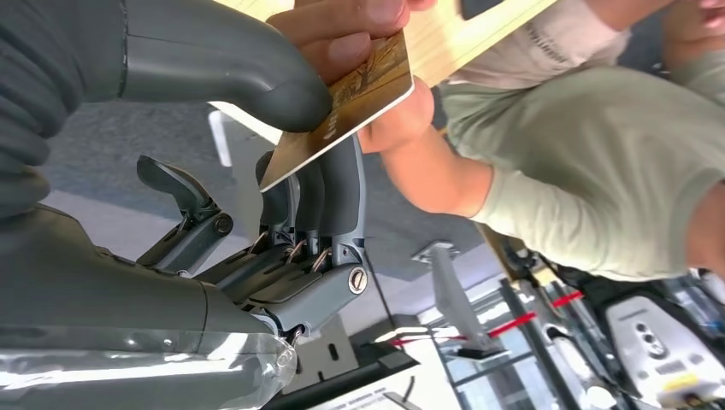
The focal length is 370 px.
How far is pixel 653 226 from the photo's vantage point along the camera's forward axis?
0.536m

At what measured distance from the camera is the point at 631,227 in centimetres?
53.8

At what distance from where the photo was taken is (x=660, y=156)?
54.1 centimetres

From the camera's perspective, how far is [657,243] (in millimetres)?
538

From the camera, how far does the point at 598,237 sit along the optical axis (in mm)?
538
